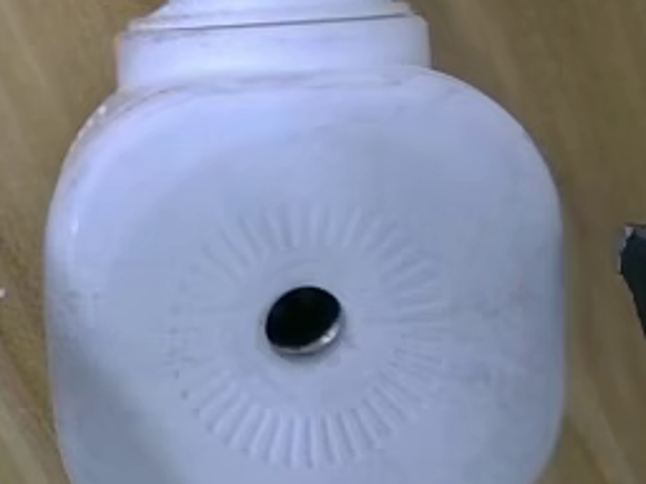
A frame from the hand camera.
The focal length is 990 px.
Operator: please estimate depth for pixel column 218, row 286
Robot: 9 centimeters from the camera.
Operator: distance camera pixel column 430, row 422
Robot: Roughly 10 centimeters.
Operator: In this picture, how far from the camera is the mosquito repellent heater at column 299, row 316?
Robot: The mosquito repellent heater at column 299, row 316 sits about 9 centimeters away.
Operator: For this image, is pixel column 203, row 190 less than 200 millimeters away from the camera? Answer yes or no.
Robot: yes
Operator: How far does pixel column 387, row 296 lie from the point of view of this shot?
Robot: Depth: 9 centimeters.
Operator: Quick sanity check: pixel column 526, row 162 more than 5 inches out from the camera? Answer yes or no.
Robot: no
